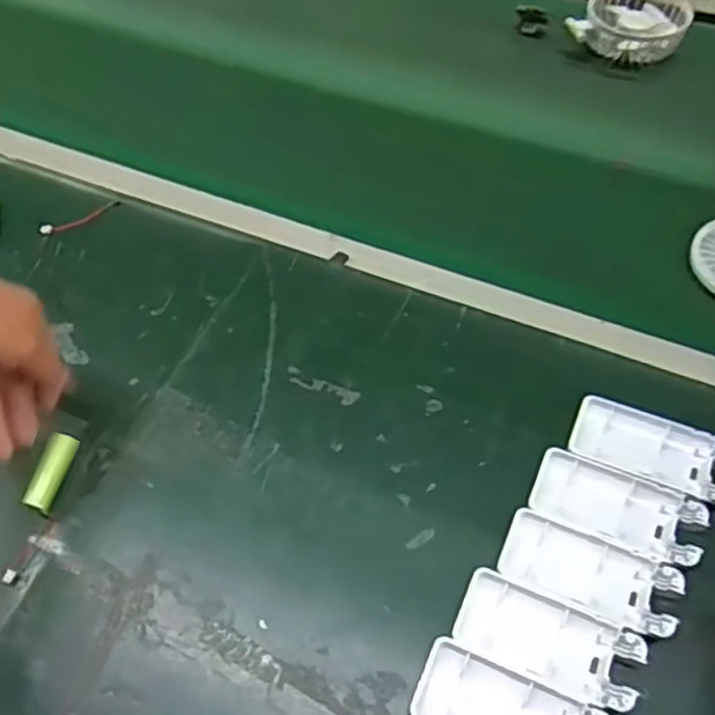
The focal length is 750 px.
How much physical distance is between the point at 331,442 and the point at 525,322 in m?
0.164

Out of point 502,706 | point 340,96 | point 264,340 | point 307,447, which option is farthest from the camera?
point 340,96

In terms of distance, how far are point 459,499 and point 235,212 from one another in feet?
0.943

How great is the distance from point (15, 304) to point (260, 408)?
16.5 centimetres

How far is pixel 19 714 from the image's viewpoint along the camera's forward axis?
15.06 inches

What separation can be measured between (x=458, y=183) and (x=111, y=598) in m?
0.413

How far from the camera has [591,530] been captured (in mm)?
433

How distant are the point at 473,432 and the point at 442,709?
0.171 meters

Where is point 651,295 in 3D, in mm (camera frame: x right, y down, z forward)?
(214, -44, 568)

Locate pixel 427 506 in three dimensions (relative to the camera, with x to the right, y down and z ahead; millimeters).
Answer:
(42, 90, 452)

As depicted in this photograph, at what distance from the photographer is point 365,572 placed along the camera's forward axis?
1.408 ft

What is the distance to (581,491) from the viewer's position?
0.452 meters

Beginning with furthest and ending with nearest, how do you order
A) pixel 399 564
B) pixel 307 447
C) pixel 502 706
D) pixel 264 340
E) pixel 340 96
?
pixel 340 96 > pixel 264 340 > pixel 307 447 > pixel 399 564 > pixel 502 706

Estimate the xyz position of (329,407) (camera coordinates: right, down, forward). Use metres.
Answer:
(-0.019, 0.033, 0.493)

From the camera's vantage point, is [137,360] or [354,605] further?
[137,360]

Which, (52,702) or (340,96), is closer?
(52,702)

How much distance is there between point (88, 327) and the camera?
539 millimetres

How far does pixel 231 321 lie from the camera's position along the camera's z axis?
1.764 feet

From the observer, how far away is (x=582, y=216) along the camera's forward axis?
592 millimetres

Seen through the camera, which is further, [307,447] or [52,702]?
[307,447]

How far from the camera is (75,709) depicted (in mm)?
383

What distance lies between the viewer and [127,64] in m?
0.729

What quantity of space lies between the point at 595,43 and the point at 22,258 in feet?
1.792
